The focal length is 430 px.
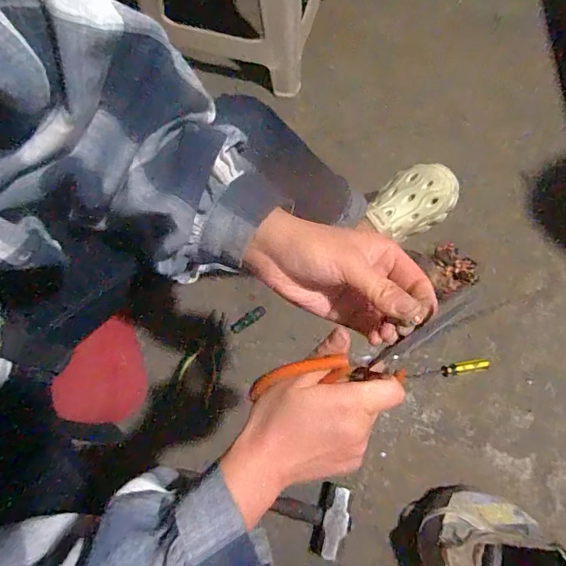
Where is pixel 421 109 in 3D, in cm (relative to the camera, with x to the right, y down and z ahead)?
(31.4, -39.5, 97.8)

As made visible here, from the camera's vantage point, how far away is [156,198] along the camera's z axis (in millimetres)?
318

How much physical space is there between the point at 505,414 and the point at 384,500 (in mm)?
263

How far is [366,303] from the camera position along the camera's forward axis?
0.331 m

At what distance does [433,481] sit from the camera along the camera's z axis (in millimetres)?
721

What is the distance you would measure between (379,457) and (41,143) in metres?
0.675

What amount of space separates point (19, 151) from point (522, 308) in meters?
0.838

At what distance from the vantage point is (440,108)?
0.979 m

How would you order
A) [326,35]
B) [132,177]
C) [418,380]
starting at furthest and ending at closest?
[326,35]
[418,380]
[132,177]

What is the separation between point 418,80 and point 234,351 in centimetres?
75.2

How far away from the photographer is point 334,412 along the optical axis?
1.029 feet

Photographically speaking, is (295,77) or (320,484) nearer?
(320,484)

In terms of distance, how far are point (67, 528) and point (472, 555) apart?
62.4 centimetres

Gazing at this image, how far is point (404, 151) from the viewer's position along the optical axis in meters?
0.954

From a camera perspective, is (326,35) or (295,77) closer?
(295,77)

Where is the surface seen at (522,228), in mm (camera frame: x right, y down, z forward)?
(490, -111, 877)

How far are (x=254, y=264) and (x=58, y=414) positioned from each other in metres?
0.357

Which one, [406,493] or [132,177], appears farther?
[406,493]

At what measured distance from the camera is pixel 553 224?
0.863 metres

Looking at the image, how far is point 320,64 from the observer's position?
1003 millimetres

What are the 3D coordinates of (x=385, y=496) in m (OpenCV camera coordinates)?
(0.170, 0.355, 0.713)

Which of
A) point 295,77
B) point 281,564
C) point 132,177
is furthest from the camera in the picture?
point 295,77

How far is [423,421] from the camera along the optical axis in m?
0.756
